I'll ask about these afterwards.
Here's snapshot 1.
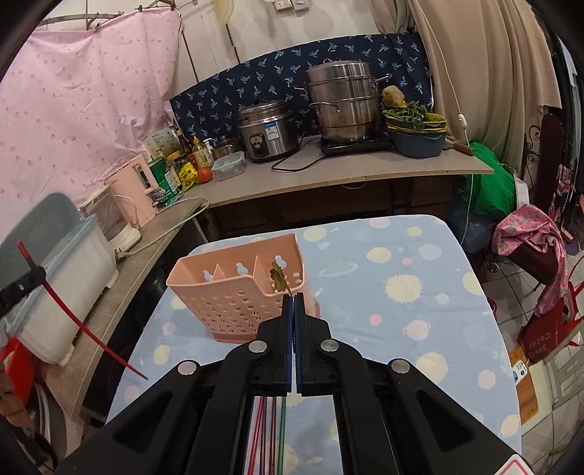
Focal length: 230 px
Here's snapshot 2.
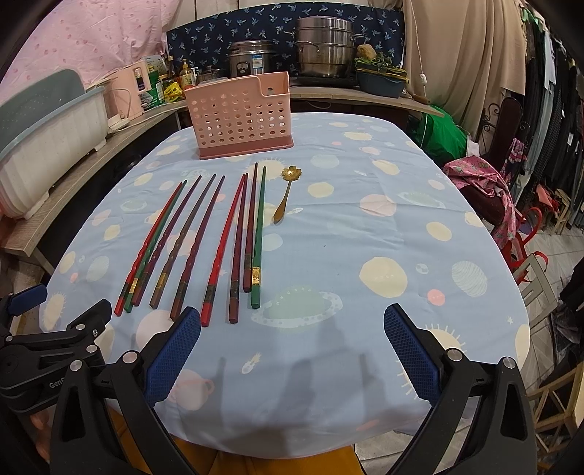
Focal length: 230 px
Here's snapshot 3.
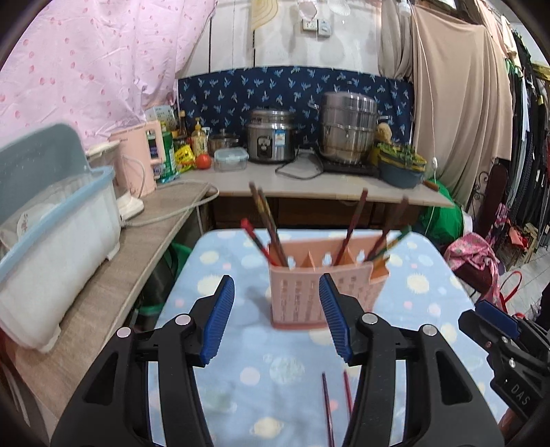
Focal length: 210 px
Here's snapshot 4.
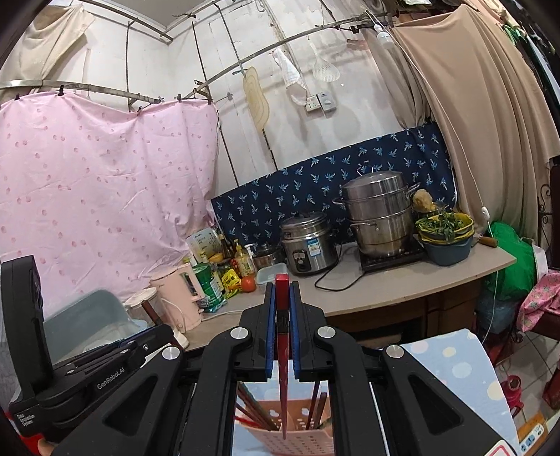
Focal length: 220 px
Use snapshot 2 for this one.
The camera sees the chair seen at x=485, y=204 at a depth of 0.755 m.
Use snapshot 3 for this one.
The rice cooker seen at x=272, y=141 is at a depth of 0.903 m.
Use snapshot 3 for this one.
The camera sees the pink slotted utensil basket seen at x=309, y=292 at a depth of 0.272 m.
